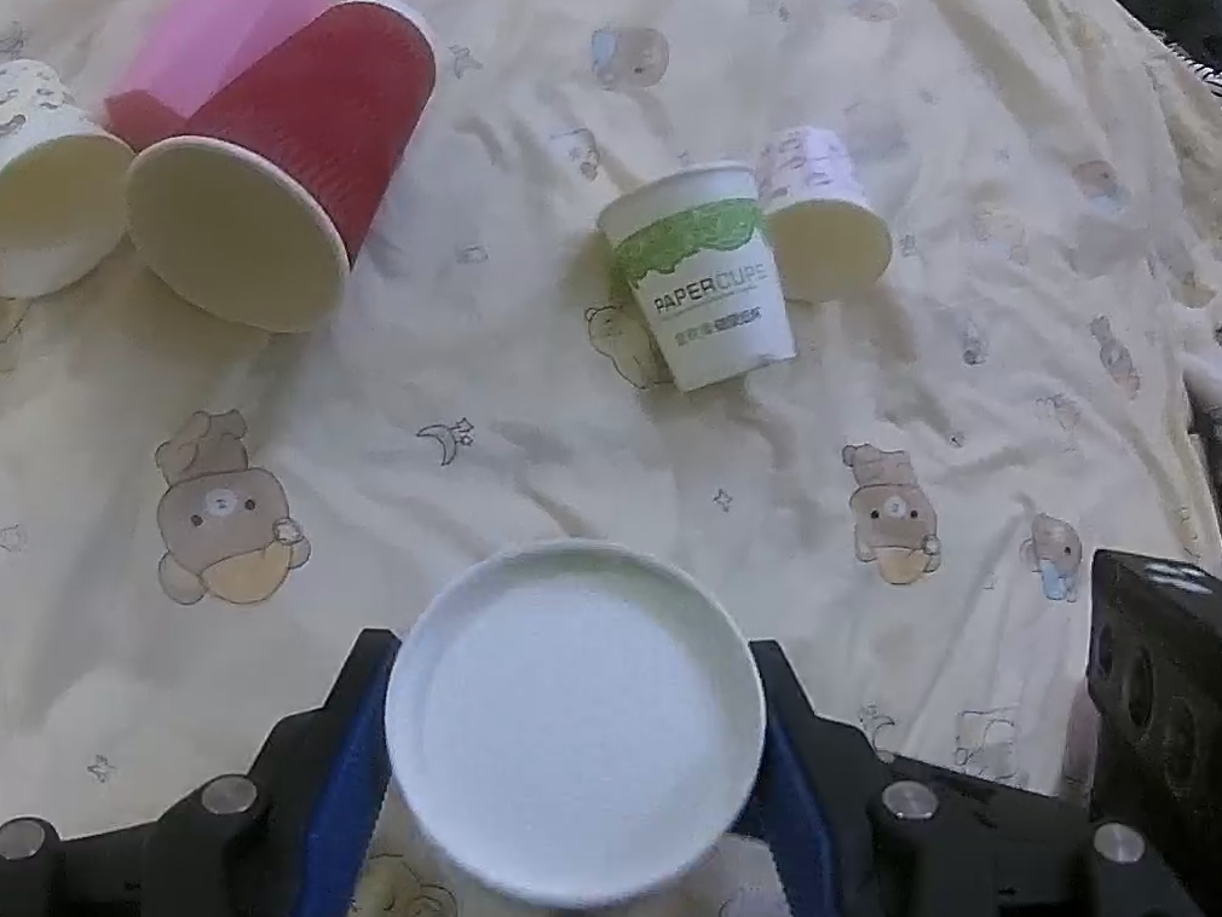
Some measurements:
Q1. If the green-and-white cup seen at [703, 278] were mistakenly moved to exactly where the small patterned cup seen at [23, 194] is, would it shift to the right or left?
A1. left

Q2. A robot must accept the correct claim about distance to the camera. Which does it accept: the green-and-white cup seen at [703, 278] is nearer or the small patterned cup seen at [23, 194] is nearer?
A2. the small patterned cup is nearer

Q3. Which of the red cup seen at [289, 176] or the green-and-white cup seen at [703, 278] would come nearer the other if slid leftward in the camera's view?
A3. the green-and-white cup

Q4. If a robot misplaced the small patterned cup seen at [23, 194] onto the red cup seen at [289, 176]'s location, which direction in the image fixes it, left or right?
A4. left

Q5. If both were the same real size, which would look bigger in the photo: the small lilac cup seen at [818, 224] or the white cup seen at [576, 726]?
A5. the white cup

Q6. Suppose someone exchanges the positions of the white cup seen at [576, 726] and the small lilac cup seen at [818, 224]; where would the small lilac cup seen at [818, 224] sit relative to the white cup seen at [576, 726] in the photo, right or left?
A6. left

